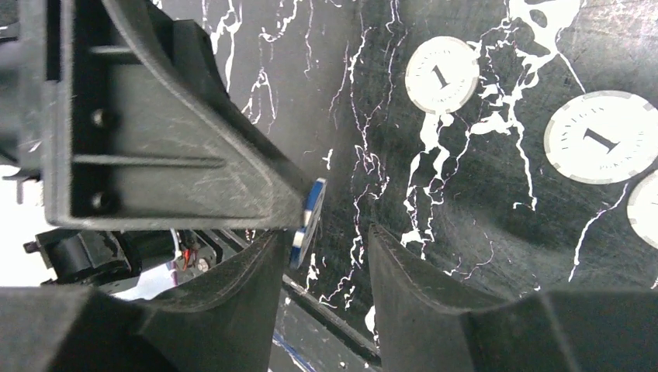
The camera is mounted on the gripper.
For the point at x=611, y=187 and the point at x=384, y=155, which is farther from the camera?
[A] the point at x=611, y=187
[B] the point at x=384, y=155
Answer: [B]
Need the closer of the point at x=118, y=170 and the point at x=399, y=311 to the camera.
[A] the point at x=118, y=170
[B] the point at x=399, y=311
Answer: [B]
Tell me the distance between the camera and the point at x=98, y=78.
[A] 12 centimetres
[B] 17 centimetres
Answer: [A]
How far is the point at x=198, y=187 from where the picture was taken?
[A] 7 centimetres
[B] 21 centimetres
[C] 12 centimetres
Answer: [C]
